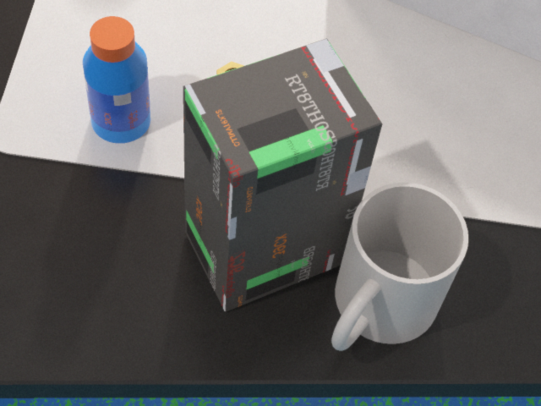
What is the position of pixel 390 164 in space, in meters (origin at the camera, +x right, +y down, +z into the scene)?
(0.090, -0.029, 0.753)

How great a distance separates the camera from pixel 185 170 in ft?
2.097

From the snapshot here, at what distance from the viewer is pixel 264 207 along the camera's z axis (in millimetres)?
582

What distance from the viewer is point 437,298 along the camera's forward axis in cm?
63.3

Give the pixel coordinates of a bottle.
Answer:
(117, 81)

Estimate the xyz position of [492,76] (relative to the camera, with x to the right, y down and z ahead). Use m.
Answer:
(0.179, -0.102, 0.805)

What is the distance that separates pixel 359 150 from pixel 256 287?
0.456 feet

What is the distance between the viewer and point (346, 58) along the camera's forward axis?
0.805m

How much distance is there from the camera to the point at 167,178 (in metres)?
0.736

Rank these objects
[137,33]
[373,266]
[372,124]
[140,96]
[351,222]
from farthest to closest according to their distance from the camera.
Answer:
[137,33] > [140,96] > [351,222] > [373,266] > [372,124]

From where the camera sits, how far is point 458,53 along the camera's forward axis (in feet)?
2.675

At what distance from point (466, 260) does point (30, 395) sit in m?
0.316

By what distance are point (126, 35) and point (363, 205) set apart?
7.86 inches

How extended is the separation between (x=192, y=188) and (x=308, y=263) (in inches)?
3.88

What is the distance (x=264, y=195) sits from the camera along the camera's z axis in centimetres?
57.0

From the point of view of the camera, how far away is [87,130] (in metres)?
0.751

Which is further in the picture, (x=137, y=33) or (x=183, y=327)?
(x=137, y=33)

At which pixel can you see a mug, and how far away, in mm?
(401, 248), 704 mm

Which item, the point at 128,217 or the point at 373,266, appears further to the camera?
the point at 128,217
